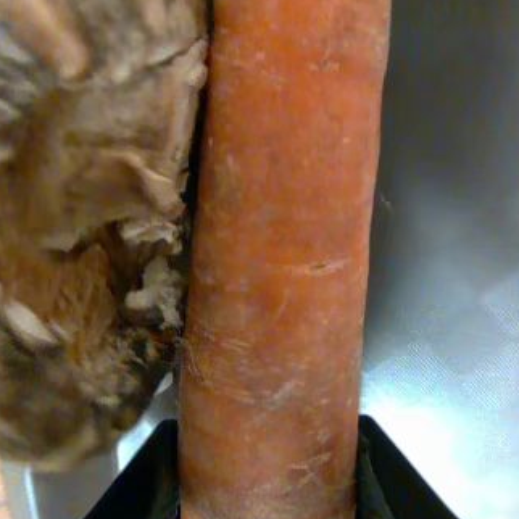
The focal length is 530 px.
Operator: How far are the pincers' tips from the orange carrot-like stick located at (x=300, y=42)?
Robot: About 0.068 m
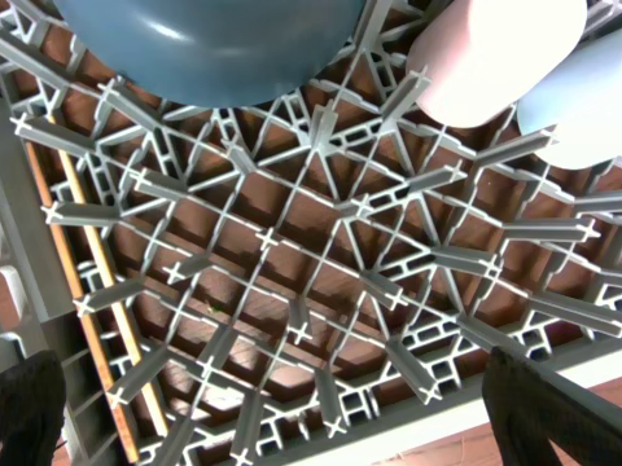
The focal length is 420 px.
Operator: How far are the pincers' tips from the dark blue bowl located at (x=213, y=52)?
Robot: About 0.185 m
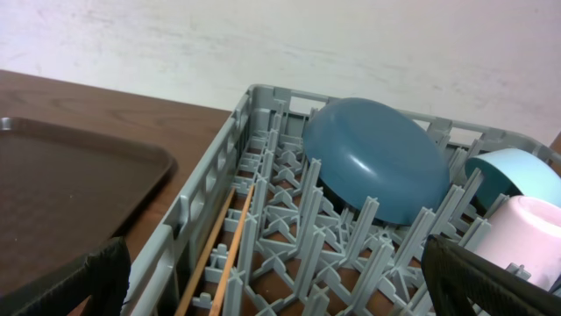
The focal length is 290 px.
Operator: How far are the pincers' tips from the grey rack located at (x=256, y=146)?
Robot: About 0.402 m
